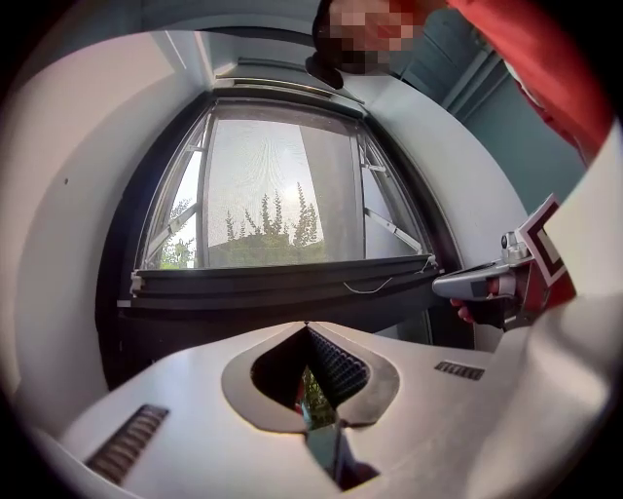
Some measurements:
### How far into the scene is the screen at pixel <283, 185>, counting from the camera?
56.1cm

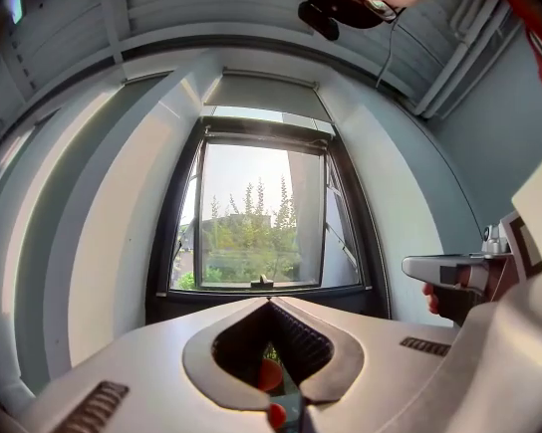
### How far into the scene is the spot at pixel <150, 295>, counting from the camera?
31.4cm

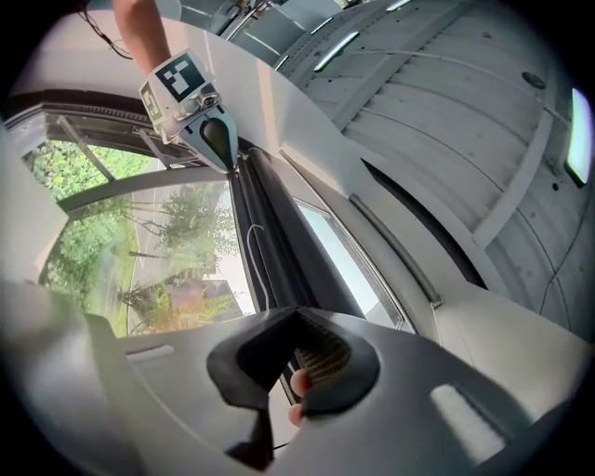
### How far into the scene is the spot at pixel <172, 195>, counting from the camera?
31.4cm

